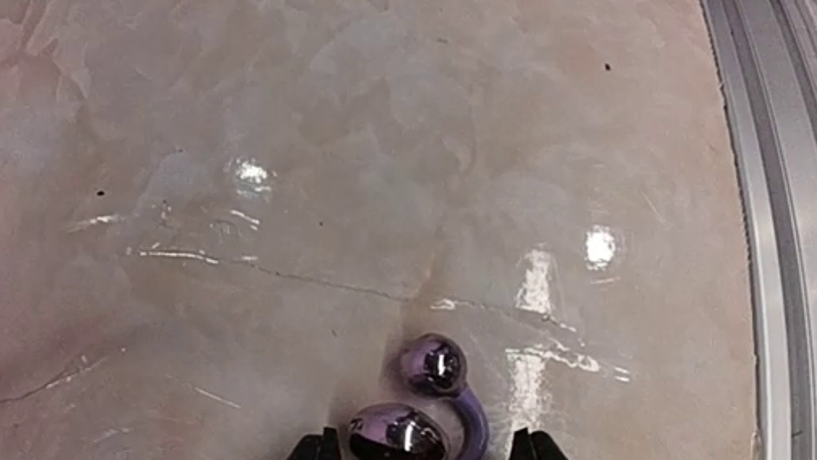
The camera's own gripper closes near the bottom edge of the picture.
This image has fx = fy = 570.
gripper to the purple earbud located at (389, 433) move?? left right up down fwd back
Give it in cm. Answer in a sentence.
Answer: Go 0.6 centimeters to the left, 0.4 centimeters up and 0.3 centimeters forward.
